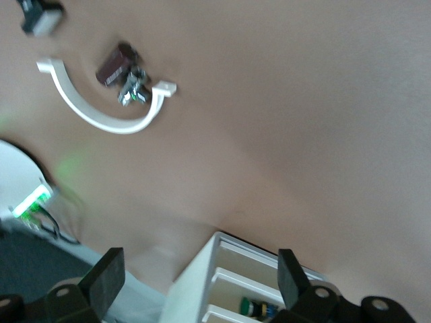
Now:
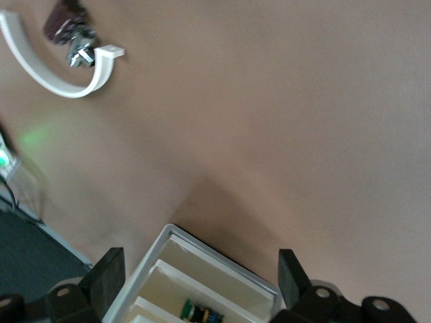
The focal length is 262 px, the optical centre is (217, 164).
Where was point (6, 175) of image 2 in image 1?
[45, 207]
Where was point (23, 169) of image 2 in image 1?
[60, 197]
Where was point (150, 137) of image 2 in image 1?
[199, 159]
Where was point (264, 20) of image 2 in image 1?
[321, 51]
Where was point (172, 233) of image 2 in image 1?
[221, 240]
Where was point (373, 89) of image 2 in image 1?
[421, 101]
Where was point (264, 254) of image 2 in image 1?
[309, 246]
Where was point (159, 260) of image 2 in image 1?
[218, 268]
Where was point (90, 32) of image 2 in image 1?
[141, 72]
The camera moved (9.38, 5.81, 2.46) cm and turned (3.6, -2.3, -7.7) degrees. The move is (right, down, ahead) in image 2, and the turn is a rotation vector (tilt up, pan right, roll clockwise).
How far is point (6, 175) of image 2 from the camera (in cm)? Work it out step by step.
Match in image 1: (45, 207)
Lens distortion: small
Corrected for the turn = (45, 207) rotated by (-3.6, 2.3, 7.7) degrees = (53, 200)
Disparity in x = 53 − 6 = 47 px
Pixels from centre = 53 − 217 = -164 px
Depth = (focal length × move right − pixels from centre × move ahead) / disparity = (262 × 9.38 − (-164) × 2.46) / 47 = (2457.56 − (-403.44)) / 47 = 2861 / 47 = 60.9 cm
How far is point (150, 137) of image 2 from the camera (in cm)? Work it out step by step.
Match in image 1: (199, 159)
Lens distortion: small
Corrected for the turn = (199, 159) rotated by (-3.6, 2.3, 7.7) degrees = (209, 174)
Disparity in x = 209 − 150 = 59 px
Pixels from centre = 209 − 217 = -8 px
Depth = (focal length × move right − pixels from centre × move ahead) / disparity = (262 × 9.38 − (-8) × 2.46) / 59 = (2457.56 − (-19.68)) / 59 = 2477.24 / 59 = 42.0 cm
